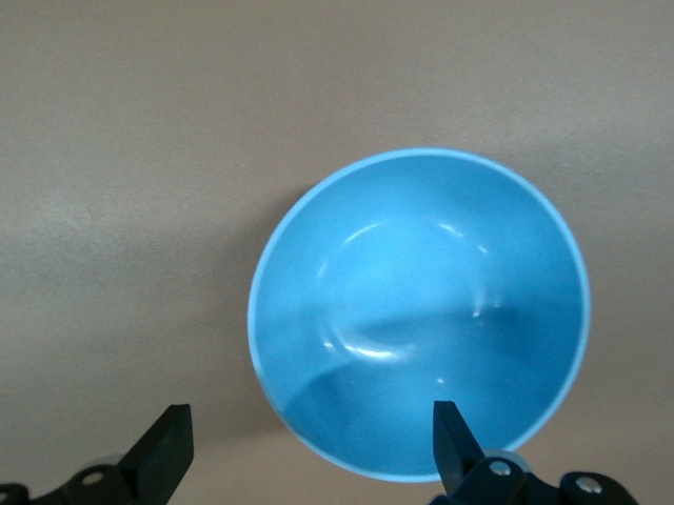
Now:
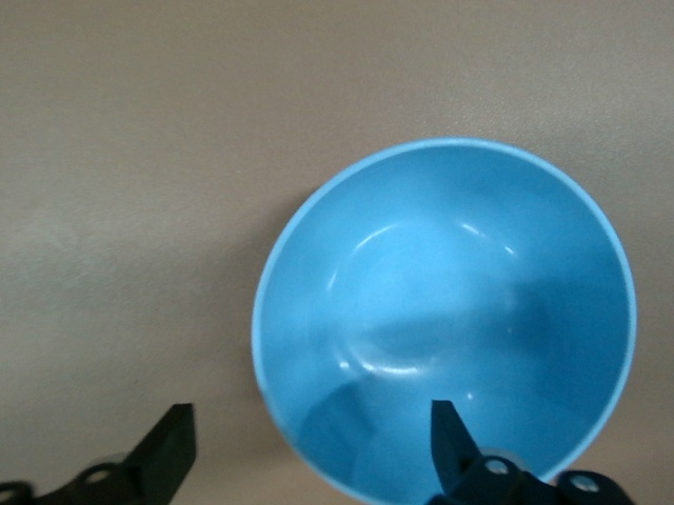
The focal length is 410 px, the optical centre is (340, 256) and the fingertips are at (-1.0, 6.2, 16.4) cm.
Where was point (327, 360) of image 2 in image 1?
[315, 342]
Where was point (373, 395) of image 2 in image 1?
[355, 376]
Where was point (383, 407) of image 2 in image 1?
[364, 387]
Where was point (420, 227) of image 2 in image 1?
[405, 226]
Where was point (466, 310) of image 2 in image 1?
[442, 304]
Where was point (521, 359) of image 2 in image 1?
[490, 349]
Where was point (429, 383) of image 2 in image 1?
[405, 367]
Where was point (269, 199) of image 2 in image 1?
[269, 192]
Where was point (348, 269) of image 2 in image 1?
[337, 261]
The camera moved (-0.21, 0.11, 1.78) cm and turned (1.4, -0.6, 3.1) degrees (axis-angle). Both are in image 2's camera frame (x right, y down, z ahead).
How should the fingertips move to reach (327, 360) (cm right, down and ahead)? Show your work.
Same point in image 1: (315, 342)
Lens distortion: small
Corrected for the turn = (315, 342) rotated by (-1.4, 0.6, -3.1) degrees = (324, 354)
Shift in y = 354 - 360 = -6 px, too small to triangulate
Estimated depth ~ 17.5 cm
Right of the camera = (x - centre x) * depth / focal length = (327 - 340) * 17.5 / 410 = -0.6 cm
Down from the camera = (y - centre y) * depth / focal length = (360 - 256) * 17.5 / 410 = 4.4 cm
From the fingertips = (right, down, depth) - fingertips = (-0.6, 4.4, 17.5) - (-1.0, 6.2, 16.4) = (0.4, -1.8, 1.1) cm
If I closed now, would that point be between the fingertips? maybe
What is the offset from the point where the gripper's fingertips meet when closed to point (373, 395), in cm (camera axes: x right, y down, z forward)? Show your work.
Same point in image 1: (355, 376)
Lens distortion: small
Corrected for the turn = (355, 376) rotated by (-1.4, 0.6, -3.1) degrees = (366, 386)
Shift in y = 386 - 395 = -9 px, too small to triangulate
Estimated depth ~ 18.1 cm
Right of the camera = (x - centre x) * depth / focal length = (373 - 340) * 18.1 / 410 = 1.5 cm
Down from the camera = (y - centre y) * depth / focal length = (395 - 256) * 18.1 / 410 = 6.1 cm
From the fingertips = (right, down, depth) - fingertips = (1.5, 6.1, 18.1) - (-1.0, 6.2, 16.4) = (2.5, -0.1, 1.7) cm
If I closed now, would that point be between the fingertips? no
